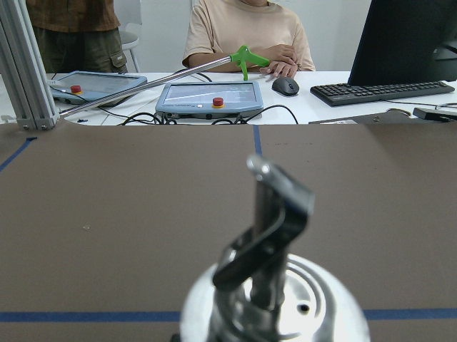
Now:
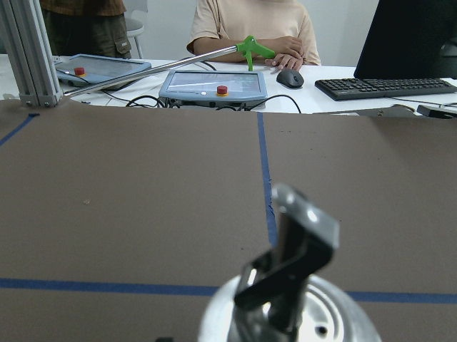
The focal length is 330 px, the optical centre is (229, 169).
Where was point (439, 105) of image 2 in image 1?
[435, 107]
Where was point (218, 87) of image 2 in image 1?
[214, 99]
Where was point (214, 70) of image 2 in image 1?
[210, 81]
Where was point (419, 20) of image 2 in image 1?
[410, 26]
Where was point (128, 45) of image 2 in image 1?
[123, 59]
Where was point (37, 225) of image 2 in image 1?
[37, 254]
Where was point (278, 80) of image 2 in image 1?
[273, 88]
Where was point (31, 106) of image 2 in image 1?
[28, 130]
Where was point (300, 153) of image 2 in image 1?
[297, 166]
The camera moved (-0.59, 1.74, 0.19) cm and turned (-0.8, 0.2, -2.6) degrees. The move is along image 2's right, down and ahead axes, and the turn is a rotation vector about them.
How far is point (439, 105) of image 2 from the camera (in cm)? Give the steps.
Same point in image 1: (435, 107)
Lens distortion: small
With the camera's turn undone = (435, 107) rotated by (0.8, -0.2, 2.6) degrees = (437, 112)
Parallax in y = 112 - 105 = 7 px, too small to triangulate
Depth by eye ≈ 96.5 cm
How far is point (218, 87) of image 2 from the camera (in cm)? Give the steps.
Same point in image 1: (214, 99)
Lens distortion: small
With the camera's turn undone = (214, 99) rotated by (0.8, -0.2, 2.6) degrees = (216, 94)
Parallax in y = 94 - 87 = 7 px, too small to triangulate
Depth by eye ≈ 87.6 cm
